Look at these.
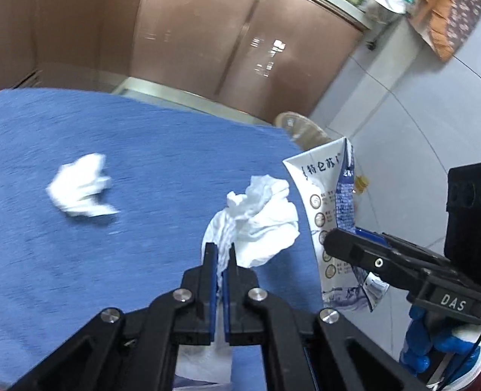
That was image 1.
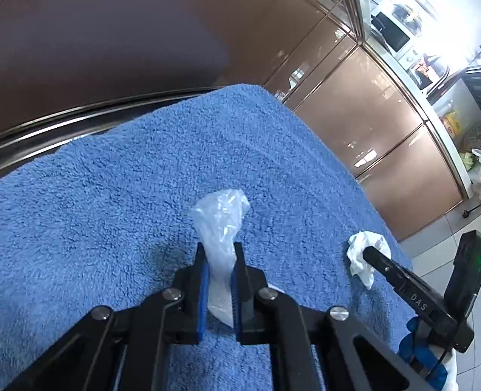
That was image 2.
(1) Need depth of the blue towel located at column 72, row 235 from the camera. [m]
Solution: 0.103
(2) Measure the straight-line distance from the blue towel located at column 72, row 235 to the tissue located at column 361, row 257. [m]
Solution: 0.283
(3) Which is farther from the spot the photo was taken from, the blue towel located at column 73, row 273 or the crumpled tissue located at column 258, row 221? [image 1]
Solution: blue towel
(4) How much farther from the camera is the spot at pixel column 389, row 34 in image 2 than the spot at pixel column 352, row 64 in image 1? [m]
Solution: 0.214
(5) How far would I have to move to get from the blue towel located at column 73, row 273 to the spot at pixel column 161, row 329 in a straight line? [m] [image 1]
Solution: 0.175
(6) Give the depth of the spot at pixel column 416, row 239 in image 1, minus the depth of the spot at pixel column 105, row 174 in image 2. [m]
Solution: 0.362
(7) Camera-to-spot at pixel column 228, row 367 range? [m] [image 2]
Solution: 0.116
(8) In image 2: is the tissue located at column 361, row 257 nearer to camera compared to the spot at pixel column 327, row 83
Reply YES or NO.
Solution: YES
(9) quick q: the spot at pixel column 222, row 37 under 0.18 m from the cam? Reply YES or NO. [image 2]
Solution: NO
